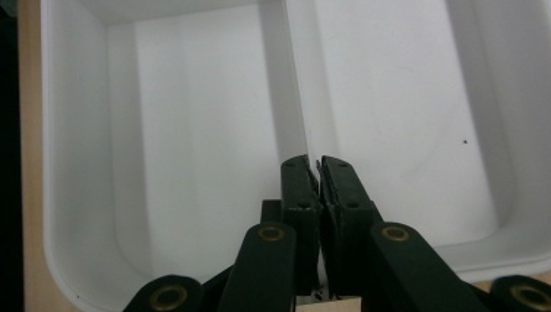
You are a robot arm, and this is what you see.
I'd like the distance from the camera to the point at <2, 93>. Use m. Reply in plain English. Roughly 0.330 metres.
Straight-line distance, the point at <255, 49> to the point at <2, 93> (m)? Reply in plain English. Best guess: 0.285 metres.
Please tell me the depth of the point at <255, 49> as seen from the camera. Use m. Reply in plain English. Around 0.218 metres.
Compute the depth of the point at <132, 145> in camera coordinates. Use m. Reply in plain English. Roughly 0.216 metres from the viewpoint.
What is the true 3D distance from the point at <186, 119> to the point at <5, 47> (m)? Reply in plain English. Close to 0.285 metres.
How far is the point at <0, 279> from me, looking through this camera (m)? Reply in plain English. The camera is 0.292 metres from the point at <0, 279>.
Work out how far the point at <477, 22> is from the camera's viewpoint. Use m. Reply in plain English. 0.194 metres from the camera.
